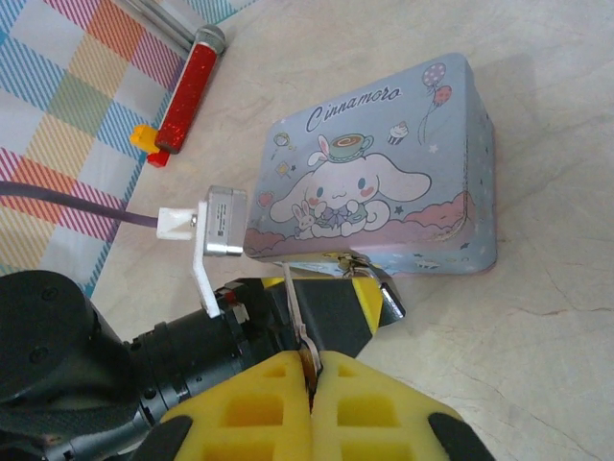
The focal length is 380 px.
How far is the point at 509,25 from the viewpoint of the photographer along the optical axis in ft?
1.017

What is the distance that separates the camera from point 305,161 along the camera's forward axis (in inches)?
11.46

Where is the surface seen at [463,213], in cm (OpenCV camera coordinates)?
(8.5, -1.0, 19.8)

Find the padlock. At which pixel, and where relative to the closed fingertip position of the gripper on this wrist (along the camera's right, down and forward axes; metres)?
(390, 305), offset (0.059, 0.015, 0.164)

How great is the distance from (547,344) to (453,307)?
2.27 inches

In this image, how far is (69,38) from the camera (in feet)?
2.204

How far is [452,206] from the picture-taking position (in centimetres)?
20.3

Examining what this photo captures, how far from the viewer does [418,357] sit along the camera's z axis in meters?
0.259

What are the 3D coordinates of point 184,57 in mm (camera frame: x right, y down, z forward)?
(-264, -391, 839)

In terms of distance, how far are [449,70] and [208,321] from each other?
0.686 feet

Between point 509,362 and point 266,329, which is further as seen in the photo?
point 509,362

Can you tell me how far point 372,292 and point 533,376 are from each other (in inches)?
4.06

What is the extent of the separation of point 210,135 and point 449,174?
0.437m

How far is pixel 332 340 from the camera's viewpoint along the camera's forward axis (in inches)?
7.81

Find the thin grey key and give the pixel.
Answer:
(296,318)

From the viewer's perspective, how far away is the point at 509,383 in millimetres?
220

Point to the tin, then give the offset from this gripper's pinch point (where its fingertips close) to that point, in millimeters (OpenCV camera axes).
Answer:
(385, 181), offset (50, -66, 144)

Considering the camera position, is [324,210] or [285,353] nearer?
[285,353]

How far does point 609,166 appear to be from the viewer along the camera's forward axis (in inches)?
9.00

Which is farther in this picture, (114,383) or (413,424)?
(114,383)
